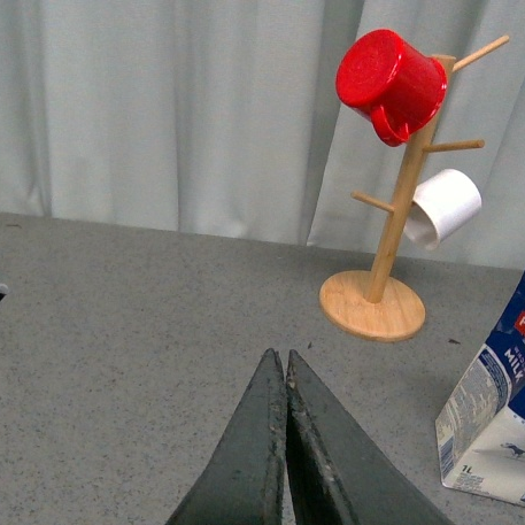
**I'm wondering whether the red mug seen at (395,85) is less wide than 3.1 cm.**
No.

**Can you estimate how long the red mug seen at (395,85) is? A rough figure will do.**
Approx. 9 cm.

